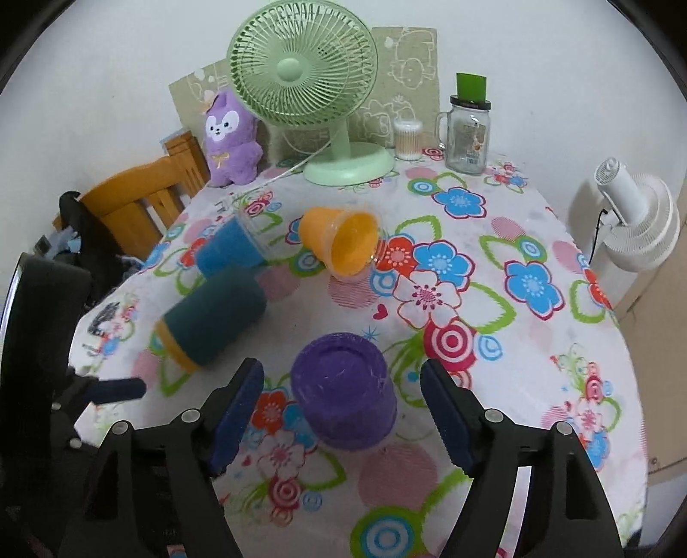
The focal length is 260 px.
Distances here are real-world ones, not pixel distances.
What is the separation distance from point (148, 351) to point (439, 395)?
1.077 feet

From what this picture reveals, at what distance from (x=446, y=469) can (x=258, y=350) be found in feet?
0.65

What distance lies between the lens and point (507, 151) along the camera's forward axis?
0.47 m

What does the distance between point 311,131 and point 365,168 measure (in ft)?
0.65

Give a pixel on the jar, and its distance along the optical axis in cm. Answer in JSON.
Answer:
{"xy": [468, 133], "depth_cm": 34.6}

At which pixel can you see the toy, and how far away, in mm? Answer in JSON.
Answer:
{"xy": [231, 139], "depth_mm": 430}

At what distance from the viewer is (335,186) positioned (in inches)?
16.81

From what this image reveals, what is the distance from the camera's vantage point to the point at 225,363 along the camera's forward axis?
0.789ft

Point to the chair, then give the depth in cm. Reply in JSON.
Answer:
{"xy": [141, 198], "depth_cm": 62.5}

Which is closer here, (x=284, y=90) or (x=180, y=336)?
(x=180, y=336)

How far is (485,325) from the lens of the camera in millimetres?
224

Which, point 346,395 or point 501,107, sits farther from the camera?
point 501,107

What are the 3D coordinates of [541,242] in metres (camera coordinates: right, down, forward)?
(0.272, -0.070, 0.280)

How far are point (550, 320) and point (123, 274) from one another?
1.19 m

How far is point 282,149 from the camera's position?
0.54 meters

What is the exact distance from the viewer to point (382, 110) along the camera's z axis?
453mm

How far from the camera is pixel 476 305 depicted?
0.24m

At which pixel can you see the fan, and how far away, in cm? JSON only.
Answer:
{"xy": [302, 69], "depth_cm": 24.1}

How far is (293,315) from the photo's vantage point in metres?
0.27

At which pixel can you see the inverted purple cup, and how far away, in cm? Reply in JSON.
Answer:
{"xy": [344, 393], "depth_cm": 12.9}

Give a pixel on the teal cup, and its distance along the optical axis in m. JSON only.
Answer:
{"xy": [214, 319], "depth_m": 0.222}

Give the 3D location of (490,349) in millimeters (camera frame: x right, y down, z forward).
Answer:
(134, 50, 208)

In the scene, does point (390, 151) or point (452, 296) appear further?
point (390, 151)
